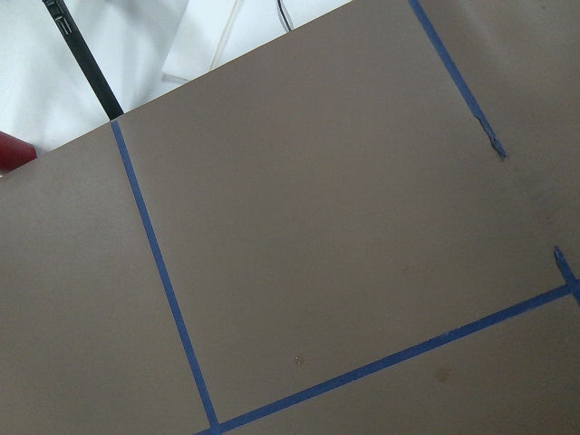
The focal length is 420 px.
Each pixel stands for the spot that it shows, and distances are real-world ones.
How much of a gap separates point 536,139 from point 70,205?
22.11 inches

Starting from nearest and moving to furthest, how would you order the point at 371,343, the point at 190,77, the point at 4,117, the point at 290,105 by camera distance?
the point at 371,343 → the point at 290,105 → the point at 190,77 → the point at 4,117

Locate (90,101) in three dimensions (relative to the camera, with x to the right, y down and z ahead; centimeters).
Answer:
(-32.8, -19.5, 69.1)

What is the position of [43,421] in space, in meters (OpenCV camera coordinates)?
(-0.297, 0.243, 0.503)

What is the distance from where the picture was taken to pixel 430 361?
0.435 m

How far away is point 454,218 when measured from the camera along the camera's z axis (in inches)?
17.87

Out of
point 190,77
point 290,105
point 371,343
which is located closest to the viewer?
point 371,343

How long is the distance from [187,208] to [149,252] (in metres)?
0.070

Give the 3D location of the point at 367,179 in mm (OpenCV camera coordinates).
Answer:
(87, -46, 479)

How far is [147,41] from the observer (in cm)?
68.2

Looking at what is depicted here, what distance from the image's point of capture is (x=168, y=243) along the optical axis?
1.678ft

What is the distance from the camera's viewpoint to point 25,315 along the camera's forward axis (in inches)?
20.90

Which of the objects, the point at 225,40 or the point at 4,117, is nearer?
the point at 225,40

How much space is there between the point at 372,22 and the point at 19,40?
0.630 m

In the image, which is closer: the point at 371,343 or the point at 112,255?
the point at 371,343

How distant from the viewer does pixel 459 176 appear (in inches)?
18.12

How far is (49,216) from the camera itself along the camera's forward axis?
0.549 metres

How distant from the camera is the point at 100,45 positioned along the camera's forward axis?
702 mm

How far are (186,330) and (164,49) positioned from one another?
448 mm

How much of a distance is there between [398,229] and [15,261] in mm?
484

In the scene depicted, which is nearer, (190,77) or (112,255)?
(112,255)

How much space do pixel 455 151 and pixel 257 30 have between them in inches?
14.44

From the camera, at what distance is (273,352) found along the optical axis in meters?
0.466
